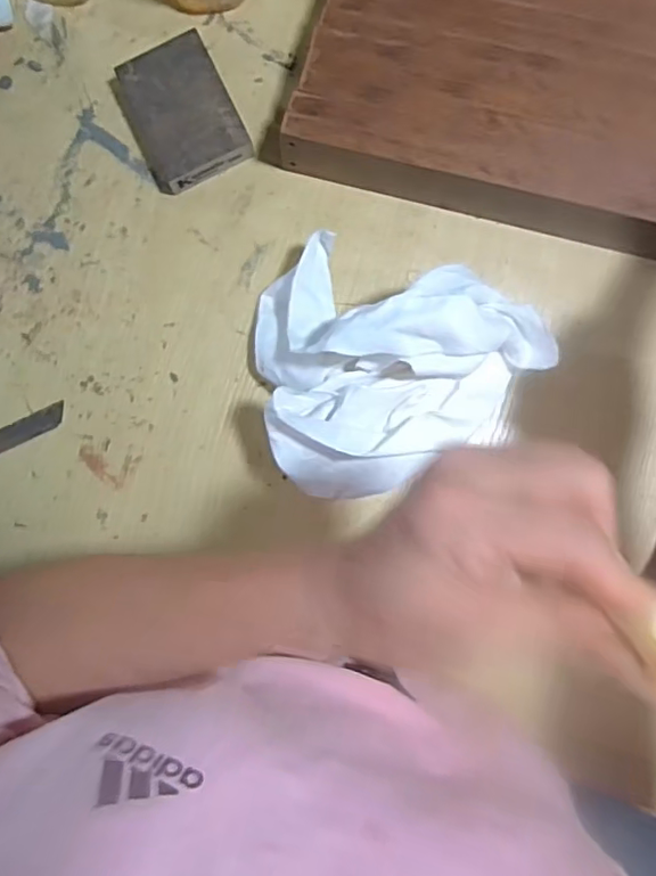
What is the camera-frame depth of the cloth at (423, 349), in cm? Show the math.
Opposite edges: (251, 356), (559, 356)
Physical size parallel to the image plane: about 20.2 cm
Size in pixels = 559 - 251 = 308 px
Focal length: about 660 px
Depth = focal length * physical size / size in pixels = 660 * 20.2 / 308 = 43.3 cm
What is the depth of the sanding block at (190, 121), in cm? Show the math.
Opposite edges: (147, 50), (211, 177)
Physical size parallel to the image plane: about 10.7 cm
Size in pixels = sqrt((211 - 147)^2 + (177 - 50)^2) = 142 px
Depth = focal length * physical size / size in pixels = 660 * 10.7 / 142 = 49.7 cm
